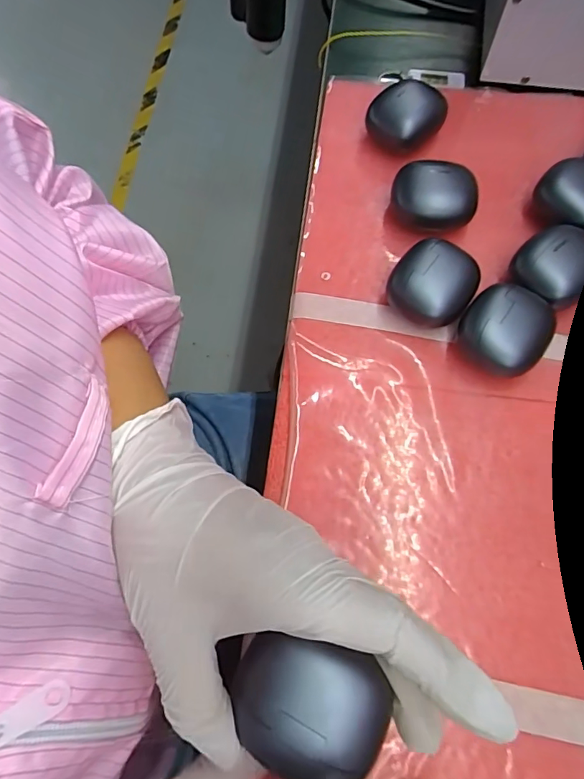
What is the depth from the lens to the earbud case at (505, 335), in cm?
28.8
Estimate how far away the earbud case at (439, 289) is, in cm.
30.2
